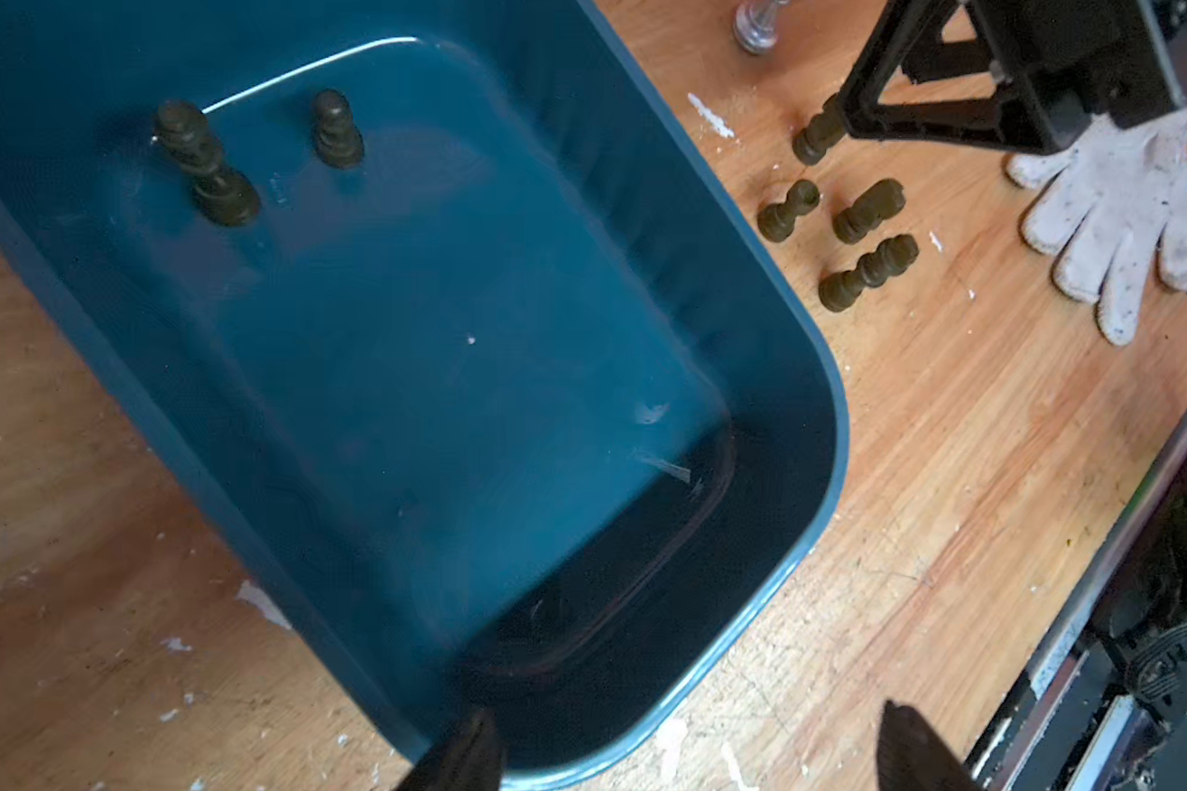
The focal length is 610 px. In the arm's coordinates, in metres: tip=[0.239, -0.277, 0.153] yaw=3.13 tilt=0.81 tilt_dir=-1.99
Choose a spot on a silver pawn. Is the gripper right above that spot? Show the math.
Silver pawn: pixel (757, 12)
Going straight down, the gripper lands at: (536, 642)
Offset right in the picture: about 0.089 m
Offset up in the picture: about 0.268 m
Picture right, in the arm's axes = (cos(yaw), sin(yaw)) = (cos(3.13), sin(3.13)) = (-1.000, 0.012)
Picture up, in the arm's axes = (-sin(yaw), cos(yaw)) = (-0.012, -1.000)
Move = offset right * picture right + offset up * picture up = 0.089 * (-1.000, 0.012) + 0.268 * (-0.012, -1.000) = (-0.092, -0.267) m
New position = tip + move = (0.239, -0.277) + (-0.092, -0.267) = (0.147, -0.544) m
Distance to move = sqrt((-0.092)^2 + (-0.267)^2) = 0.282 m
Lined up (within 0.02 m)? 0.282 >= 0.02, so no
